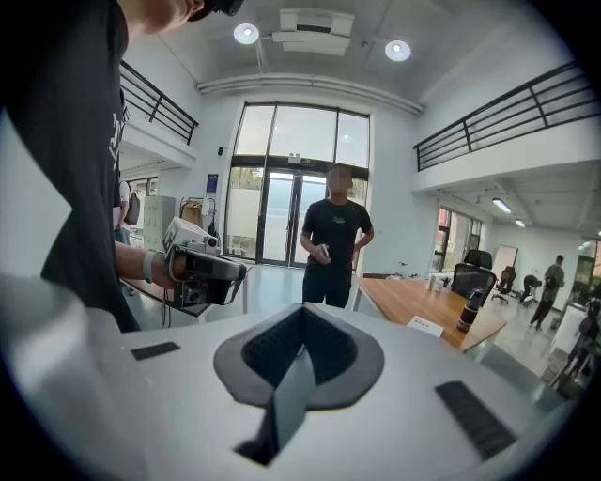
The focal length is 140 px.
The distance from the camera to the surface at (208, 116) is 2.88 m.
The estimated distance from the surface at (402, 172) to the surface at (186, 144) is 5.84 m.
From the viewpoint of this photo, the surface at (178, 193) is 3.09 m away.
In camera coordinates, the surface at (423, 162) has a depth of 2.73 m.
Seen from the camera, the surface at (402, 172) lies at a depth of 3.08 m.
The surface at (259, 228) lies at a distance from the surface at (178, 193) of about 2.54 m.
